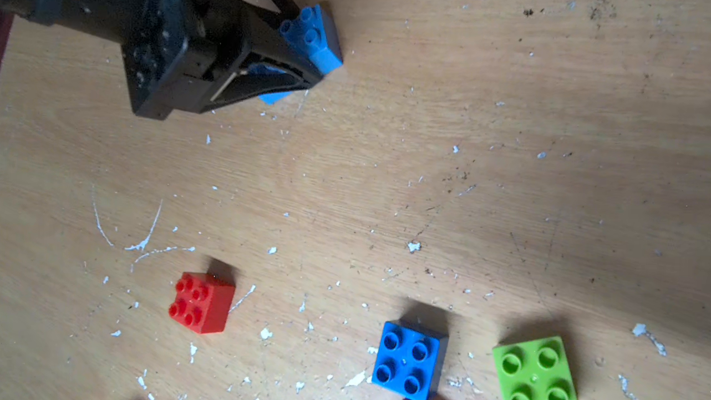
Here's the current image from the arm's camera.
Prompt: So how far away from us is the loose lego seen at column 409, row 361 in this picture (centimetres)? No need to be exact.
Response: 19 cm.

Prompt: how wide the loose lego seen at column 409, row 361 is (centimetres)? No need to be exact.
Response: 3 cm.

